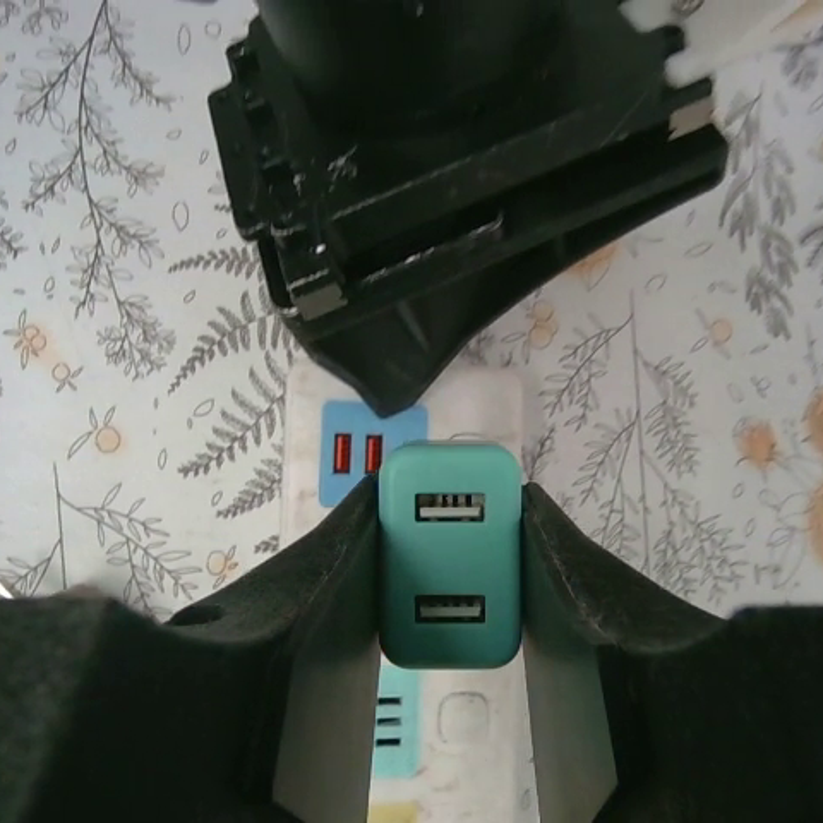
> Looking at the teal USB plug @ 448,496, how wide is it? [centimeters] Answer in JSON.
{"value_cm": 2.0}
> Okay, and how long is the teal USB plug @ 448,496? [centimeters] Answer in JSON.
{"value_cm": 4.1}
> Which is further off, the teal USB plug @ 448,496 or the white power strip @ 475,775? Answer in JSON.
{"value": "white power strip"}
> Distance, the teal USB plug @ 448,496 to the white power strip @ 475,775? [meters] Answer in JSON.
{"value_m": 0.139}
